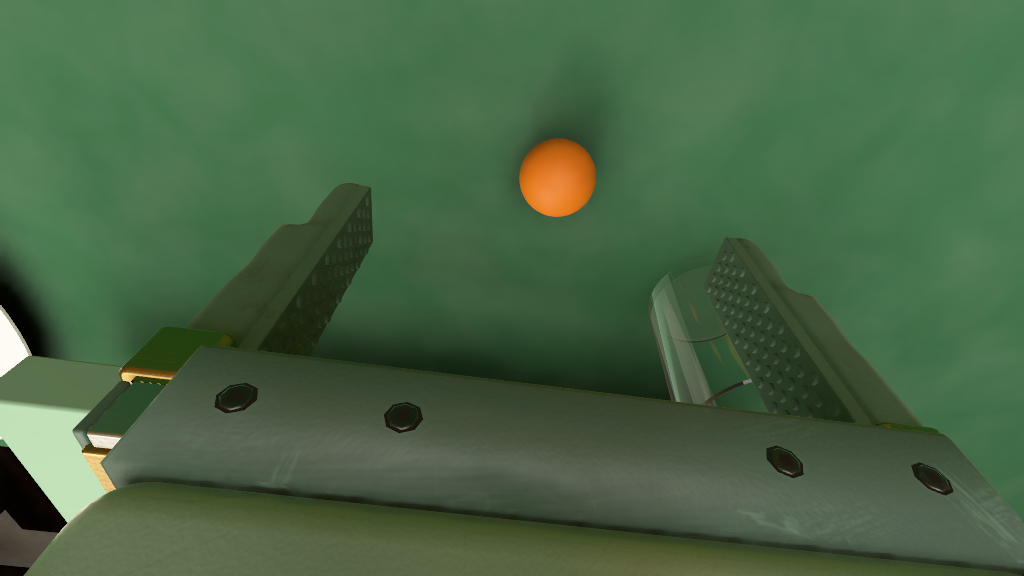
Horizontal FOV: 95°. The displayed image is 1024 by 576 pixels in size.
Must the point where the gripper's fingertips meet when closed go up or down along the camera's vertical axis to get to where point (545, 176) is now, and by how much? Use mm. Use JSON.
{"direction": "up", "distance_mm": 30}

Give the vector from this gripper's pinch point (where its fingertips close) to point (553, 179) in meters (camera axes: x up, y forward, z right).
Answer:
(0.029, 0.040, 0.006)

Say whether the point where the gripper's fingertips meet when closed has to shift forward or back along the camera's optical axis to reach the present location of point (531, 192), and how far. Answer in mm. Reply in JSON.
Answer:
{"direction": "forward", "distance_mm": 48}

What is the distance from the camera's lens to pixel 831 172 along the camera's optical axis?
22.0 cm

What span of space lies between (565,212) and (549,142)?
3.0 centimetres

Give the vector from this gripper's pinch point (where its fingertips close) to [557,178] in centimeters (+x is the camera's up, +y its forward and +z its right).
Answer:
(2.9, 4.0, 0.8)

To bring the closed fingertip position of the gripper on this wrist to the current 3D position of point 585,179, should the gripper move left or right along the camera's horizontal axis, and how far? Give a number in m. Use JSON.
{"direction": "right", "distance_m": 0.020}

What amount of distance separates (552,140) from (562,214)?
1.24 inches

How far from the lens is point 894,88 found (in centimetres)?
19.8

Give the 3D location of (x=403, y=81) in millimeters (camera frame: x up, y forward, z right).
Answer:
(89, 203, -47)

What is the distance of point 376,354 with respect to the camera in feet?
0.972

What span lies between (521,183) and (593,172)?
0.102ft

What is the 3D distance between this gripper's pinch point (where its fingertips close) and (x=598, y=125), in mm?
87

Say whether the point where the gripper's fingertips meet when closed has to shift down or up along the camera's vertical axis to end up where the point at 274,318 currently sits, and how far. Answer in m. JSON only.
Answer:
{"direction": "down", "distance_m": 0.022}

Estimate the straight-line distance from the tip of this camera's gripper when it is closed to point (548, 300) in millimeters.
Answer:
119

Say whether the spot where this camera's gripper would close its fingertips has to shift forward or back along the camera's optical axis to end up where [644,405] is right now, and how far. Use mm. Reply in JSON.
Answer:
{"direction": "back", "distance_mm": 85}

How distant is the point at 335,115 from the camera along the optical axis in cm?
21.2

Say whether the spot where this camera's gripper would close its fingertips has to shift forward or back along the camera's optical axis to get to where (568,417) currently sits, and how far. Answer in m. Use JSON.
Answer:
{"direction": "back", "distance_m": 0.088}

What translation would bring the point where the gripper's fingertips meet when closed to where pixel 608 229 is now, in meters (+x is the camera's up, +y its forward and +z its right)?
(0.014, 0.089, 0.038)

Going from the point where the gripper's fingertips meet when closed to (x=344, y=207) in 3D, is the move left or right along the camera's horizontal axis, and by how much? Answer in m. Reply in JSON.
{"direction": "left", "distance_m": 0.057}
